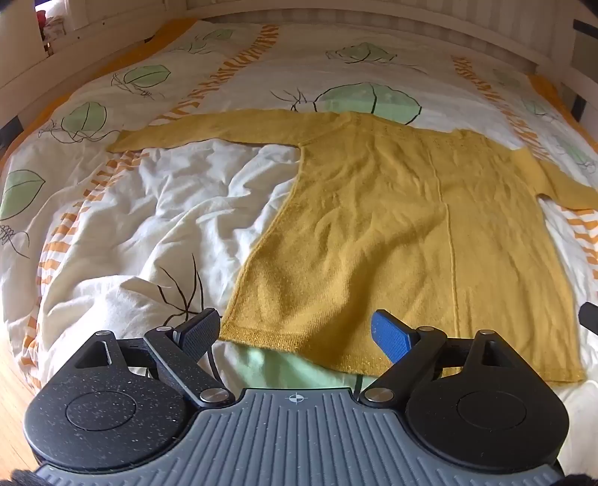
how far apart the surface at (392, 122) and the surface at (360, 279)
0.360 meters
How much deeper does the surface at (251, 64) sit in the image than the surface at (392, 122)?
0.261 meters
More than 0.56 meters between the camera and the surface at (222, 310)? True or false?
False
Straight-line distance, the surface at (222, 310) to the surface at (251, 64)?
0.797 meters
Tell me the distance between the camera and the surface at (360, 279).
0.246 meters
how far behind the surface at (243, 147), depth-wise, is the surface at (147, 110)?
0.130 meters
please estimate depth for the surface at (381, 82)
0.604 meters
